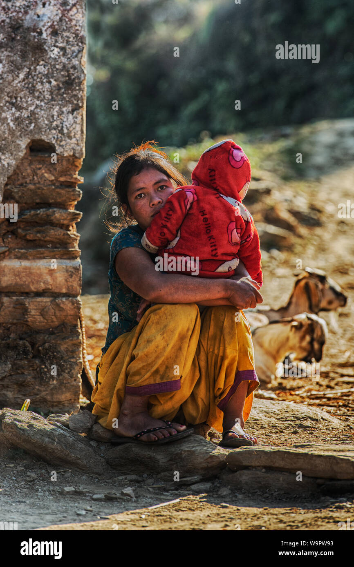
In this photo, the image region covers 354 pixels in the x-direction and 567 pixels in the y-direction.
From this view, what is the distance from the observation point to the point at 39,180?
2.86 meters

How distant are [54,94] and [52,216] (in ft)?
1.99

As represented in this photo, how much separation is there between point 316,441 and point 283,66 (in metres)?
13.7

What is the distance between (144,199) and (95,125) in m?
17.1

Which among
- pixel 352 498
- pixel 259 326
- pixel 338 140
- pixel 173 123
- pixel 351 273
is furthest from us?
pixel 173 123

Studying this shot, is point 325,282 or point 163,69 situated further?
point 163,69

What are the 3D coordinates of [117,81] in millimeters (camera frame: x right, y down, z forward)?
(-1904, -6485, 18031)

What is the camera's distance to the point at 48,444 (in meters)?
2.24

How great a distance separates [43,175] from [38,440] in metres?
1.33

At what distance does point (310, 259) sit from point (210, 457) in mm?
5192

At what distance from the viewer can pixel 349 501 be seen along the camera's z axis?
6.15ft

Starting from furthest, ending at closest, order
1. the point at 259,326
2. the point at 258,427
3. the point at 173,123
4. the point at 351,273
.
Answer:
the point at 173,123
the point at 351,273
the point at 259,326
the point at 258,427

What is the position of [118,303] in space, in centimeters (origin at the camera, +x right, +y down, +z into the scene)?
(-25, 9, 246)

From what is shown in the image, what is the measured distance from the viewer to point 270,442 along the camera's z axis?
2.51 meters

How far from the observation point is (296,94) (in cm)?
1444

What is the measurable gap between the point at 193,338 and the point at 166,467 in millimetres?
514

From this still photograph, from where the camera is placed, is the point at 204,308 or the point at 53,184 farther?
the point at 53,184

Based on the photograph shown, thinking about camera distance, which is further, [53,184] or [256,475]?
[53,184]

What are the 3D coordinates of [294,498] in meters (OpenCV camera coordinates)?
(0.42, 0.76, 1.99)

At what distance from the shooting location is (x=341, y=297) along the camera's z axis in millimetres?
4766

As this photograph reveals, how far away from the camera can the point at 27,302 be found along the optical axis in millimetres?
2879

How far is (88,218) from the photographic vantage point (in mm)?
8781

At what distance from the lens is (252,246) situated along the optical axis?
95.0 inches
